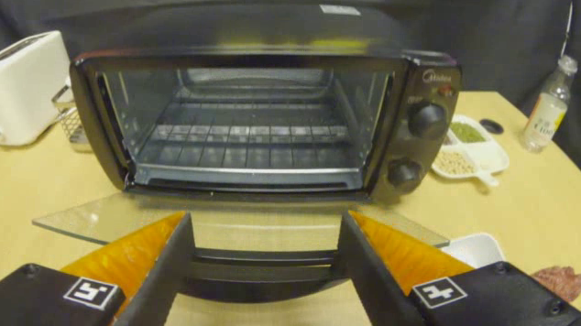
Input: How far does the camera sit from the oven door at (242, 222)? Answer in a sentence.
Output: From the lens, the oven door at (242, 222) is about 320 millimetres away.
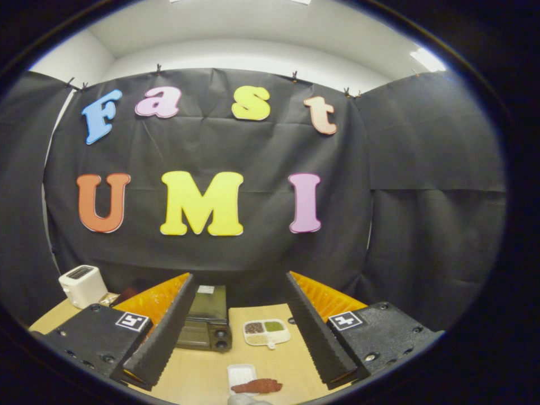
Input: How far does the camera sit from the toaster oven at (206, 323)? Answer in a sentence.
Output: From the lens, the toaster oven at (206, 323) is about 323 millimetres away.
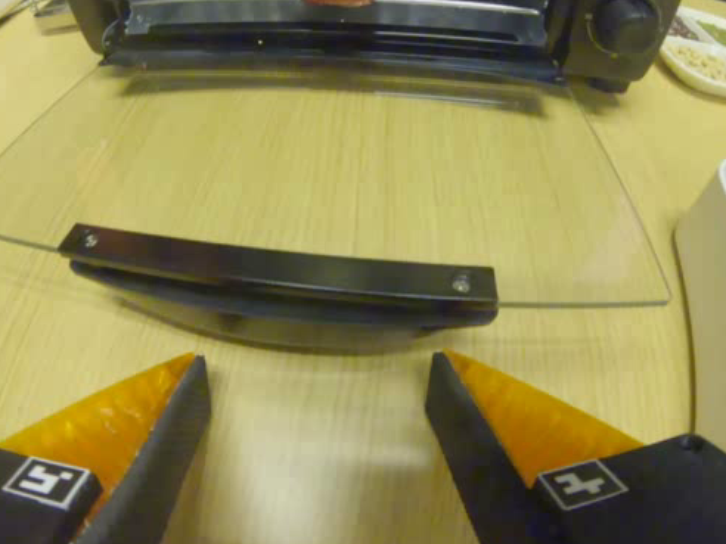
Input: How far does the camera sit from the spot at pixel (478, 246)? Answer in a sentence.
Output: From the lens, the spot at pixel (478, 246) is about 191 millimetres away.
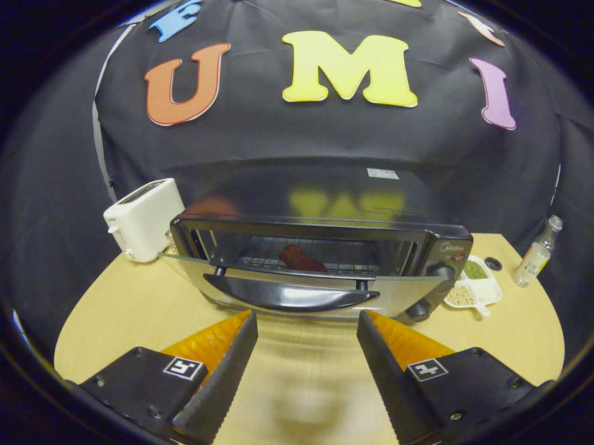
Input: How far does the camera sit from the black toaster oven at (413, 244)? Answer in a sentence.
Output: From the lens, the black toaster oven at (413, 244) is about 196 millimetres away.
